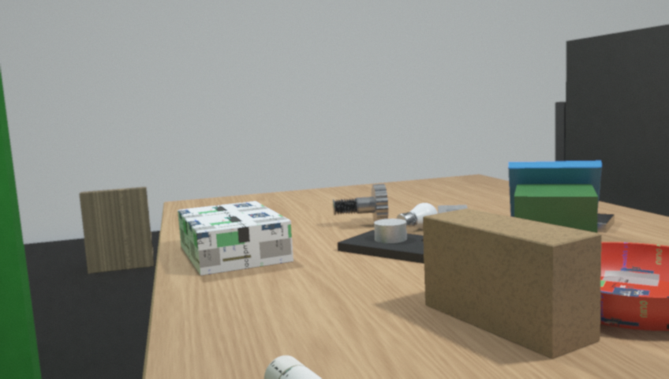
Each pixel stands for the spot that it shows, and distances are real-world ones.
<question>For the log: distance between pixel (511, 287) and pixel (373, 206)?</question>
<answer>351 mm</answer>
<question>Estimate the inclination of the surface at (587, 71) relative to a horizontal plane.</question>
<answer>90°</answer>
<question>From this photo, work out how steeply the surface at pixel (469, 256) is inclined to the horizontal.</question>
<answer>90°</answer>
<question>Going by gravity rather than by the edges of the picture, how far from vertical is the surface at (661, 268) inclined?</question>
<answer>34°</answer>
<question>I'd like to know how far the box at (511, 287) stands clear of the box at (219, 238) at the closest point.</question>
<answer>171 mm</answer>
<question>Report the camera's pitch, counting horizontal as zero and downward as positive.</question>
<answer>9°</answer>
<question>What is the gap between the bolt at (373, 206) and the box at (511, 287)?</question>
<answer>243 mm</answer>
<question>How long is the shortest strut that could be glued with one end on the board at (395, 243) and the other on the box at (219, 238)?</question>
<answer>51 mm</answer>
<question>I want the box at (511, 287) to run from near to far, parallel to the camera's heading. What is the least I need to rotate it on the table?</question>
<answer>30°</answer>
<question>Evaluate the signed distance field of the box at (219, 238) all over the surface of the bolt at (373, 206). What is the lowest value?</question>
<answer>87 mm</answer>
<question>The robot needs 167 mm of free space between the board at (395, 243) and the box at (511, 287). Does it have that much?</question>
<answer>No</answer>
